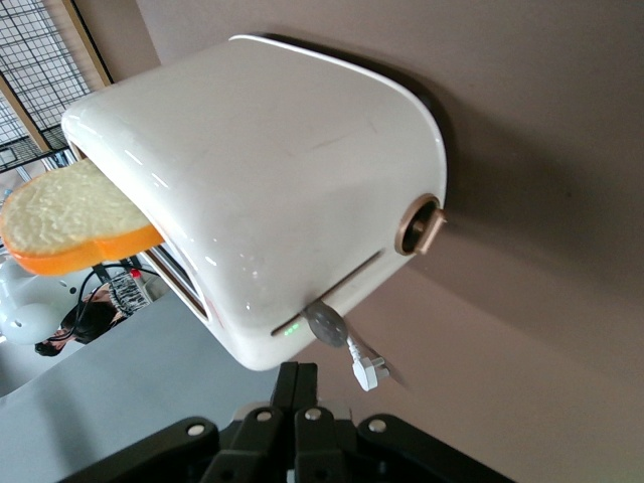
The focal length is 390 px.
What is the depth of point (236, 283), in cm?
16.4
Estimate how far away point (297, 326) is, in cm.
19.4
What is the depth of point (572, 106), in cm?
17.4
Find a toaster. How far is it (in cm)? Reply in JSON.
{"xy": [285, 168], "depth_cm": 17.5}
